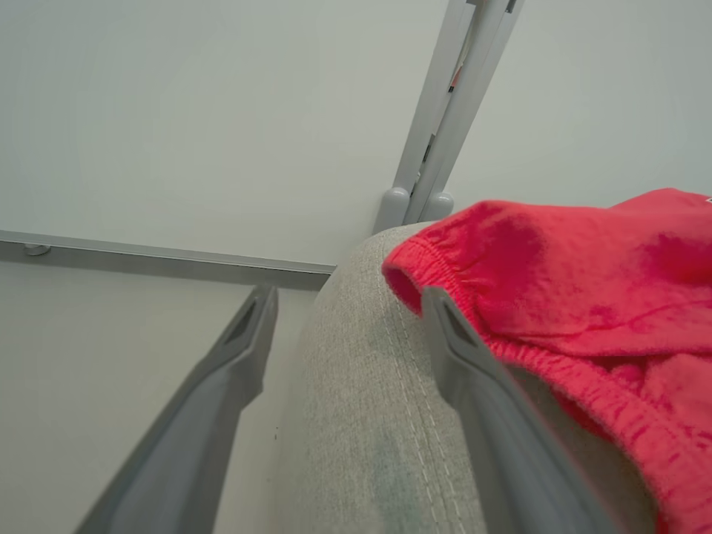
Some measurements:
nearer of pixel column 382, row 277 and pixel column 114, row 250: pixel column 382, row 277
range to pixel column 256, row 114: 42.8 cm
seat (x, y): column 365, row 414
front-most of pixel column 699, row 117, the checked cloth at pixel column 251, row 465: checked cloth not found
